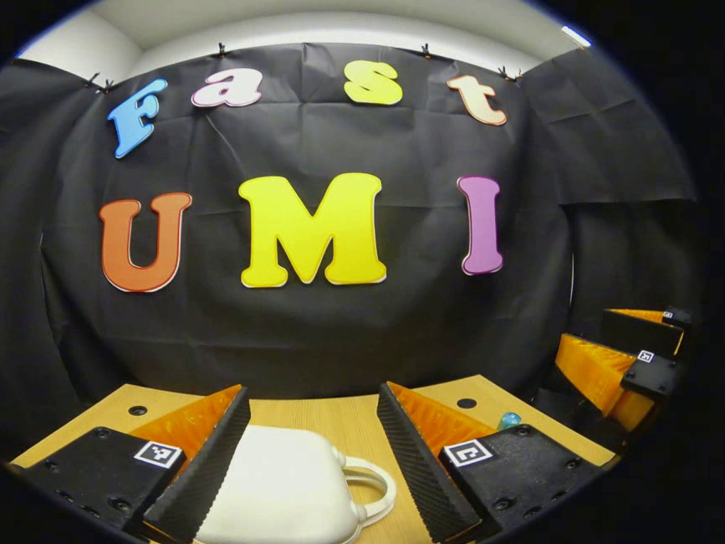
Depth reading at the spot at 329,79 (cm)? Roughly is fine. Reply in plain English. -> The spot at 329,79 sits 60 centimeters from the camera.
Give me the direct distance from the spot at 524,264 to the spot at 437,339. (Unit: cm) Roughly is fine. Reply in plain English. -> The spot at 524,264 and the spot at 437,339 sit about 38 centimeters from each other.
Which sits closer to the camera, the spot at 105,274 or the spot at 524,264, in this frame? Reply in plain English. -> Looking at the spot at 105,274 and the spot at 524,264, the camera sits closer to the spot at 105,274.
